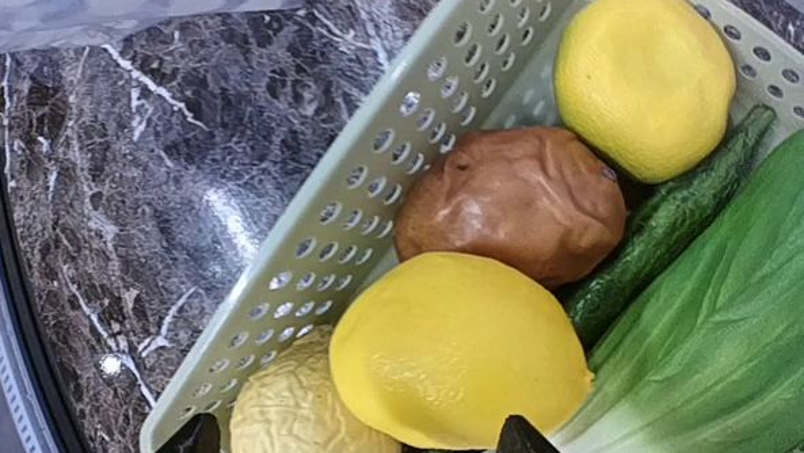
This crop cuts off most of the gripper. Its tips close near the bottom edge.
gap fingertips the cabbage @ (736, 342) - 10.8 cm
